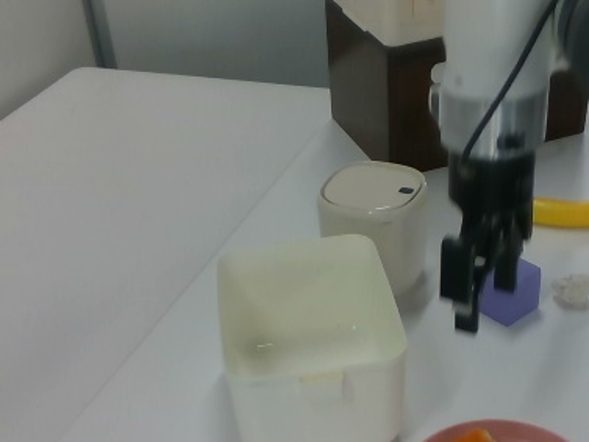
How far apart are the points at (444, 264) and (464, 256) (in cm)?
2.2
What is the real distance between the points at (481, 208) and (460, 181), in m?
0.03
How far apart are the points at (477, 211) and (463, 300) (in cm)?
7.8
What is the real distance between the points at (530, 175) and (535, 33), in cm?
12.7
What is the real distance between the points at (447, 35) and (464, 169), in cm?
11.3
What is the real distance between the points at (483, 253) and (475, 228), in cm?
2.8
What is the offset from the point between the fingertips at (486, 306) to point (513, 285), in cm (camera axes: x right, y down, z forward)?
2.9, -2.1, 2.0
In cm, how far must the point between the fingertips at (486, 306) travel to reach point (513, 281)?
4.2
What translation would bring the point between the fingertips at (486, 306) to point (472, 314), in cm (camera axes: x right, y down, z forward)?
-2.1, 0.7, -4.6
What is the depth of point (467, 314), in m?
0.85
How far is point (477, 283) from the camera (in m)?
0.84
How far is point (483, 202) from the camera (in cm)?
81.0
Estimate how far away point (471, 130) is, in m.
0.78
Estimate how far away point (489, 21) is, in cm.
72.4
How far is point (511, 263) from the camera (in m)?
0.92
